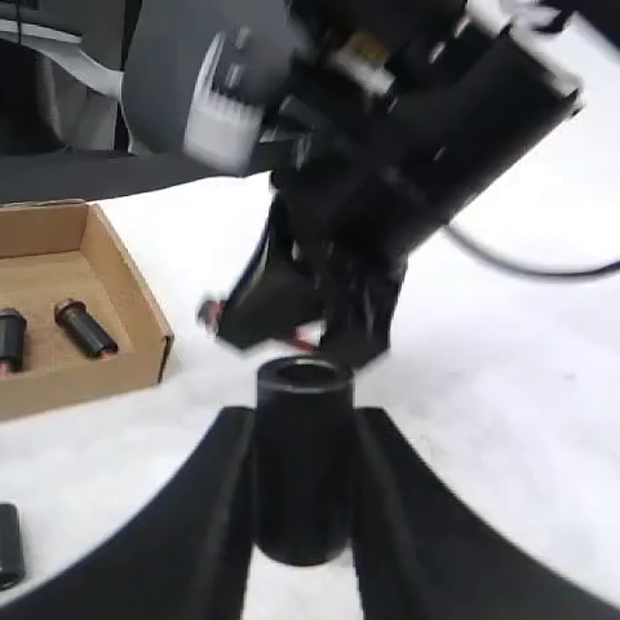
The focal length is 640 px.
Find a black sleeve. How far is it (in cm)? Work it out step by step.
Position in the image: (304, 459)
Edge pixels: (303, 357), (303, 566)
Apparent size = 566 - 357 = 209 px
Actual size ≈ 3.5 cm
Distance = focal length * actual size / apparent size = 640 * 3.5 / 209 = 10.7 cm
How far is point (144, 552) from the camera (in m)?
0.071
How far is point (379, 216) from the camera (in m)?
0.249
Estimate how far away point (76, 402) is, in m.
0.360
